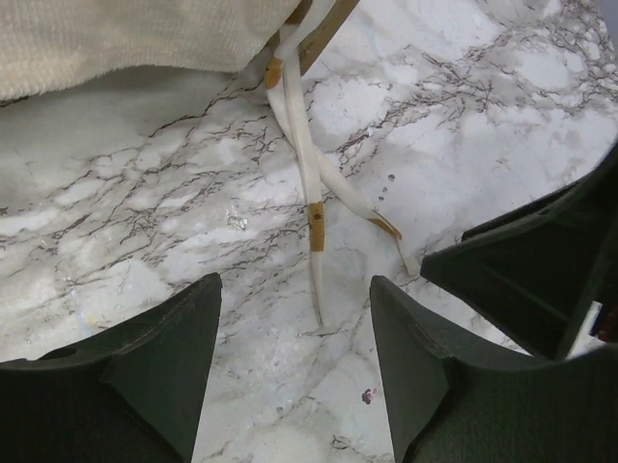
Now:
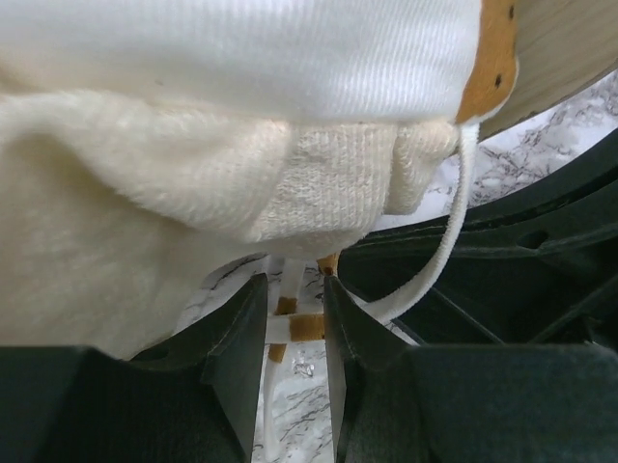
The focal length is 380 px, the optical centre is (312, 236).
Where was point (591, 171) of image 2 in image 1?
out of view
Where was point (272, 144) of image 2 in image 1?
out of view
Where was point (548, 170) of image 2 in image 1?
[490, 85]
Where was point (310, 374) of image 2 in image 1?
[243, 227]
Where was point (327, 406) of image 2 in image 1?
[259, 259]
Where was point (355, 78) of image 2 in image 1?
out of view
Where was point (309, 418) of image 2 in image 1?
[240, 266]
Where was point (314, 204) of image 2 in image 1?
out of view
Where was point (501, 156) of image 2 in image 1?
[443, 65]
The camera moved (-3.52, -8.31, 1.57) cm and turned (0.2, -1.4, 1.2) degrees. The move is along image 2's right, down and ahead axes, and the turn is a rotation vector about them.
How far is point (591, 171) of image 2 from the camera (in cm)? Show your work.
In image 1: out of view, so can't triangulate
Depth by eye ≈ 12.8 cm
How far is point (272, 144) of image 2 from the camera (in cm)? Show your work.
In image 1: out of view, so can't triangulate
Depth by eye ≈ 7.0 cm
